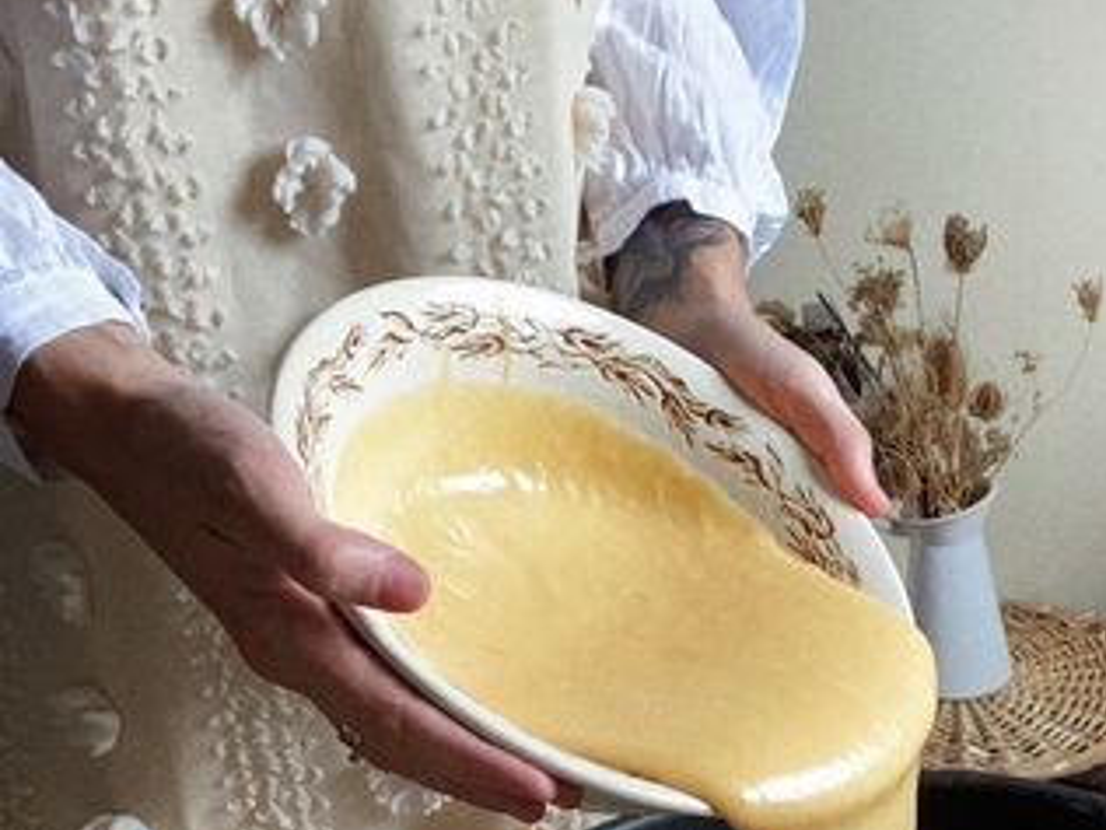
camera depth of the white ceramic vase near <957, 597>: 61.2in
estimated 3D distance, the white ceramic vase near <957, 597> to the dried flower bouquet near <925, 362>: 4.4in
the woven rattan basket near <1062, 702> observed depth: 62.4in
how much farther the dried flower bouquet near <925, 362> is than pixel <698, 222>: 19.4in
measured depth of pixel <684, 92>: 41.7in
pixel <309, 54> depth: 38.6in
